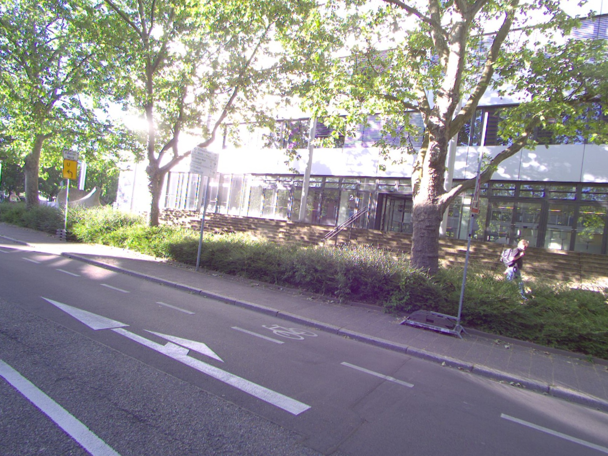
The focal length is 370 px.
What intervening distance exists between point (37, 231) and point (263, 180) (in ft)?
46.1

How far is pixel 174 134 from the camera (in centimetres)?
1580

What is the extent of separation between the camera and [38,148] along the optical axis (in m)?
19.4

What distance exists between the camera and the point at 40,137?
63.7 ft

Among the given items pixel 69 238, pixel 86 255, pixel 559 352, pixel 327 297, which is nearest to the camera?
pixel 559 352

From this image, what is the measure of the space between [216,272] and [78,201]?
11072 millimetres

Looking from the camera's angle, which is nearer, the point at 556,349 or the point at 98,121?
the point at 556,349

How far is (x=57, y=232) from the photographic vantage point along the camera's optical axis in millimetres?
16782

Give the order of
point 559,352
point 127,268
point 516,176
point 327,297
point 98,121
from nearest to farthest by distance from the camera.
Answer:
point 559,352, point 327,297, point 127,268, point 516,176, point 98,121

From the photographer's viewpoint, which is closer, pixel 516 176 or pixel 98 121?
pixel 516 176

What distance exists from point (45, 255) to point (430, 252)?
11281mm

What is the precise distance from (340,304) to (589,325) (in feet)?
15.6

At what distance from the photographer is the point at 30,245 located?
13349mm

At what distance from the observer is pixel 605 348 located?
625 centimetres

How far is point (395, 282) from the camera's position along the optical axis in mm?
8261

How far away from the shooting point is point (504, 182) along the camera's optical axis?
19.0m

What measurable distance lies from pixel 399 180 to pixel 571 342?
52.9 feet

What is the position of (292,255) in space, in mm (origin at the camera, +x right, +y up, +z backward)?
(-304, -718, -10131)

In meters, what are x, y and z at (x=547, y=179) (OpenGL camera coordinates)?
(11.60, 2.20, -17.78)

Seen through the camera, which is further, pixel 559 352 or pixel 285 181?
pixel 285 181

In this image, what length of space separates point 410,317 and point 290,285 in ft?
10.9

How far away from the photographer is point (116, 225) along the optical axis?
1499 centimetres

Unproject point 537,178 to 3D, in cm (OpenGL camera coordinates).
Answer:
(1128, 231, -1798)
